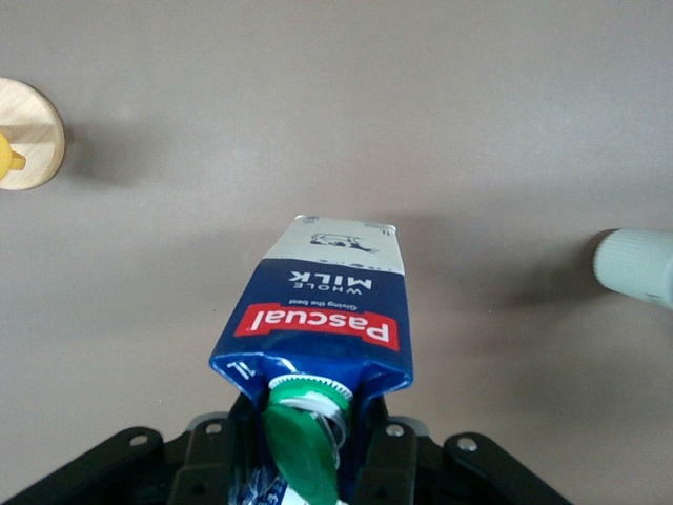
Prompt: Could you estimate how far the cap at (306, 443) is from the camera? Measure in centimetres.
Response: about 12.1 cm

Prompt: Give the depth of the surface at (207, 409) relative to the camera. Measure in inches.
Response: about 22.2 in

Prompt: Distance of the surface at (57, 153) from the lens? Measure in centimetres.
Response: about 49.6 cm

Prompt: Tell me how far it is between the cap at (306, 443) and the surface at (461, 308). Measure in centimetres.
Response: about 43.3 cm

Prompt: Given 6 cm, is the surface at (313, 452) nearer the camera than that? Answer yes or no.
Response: no

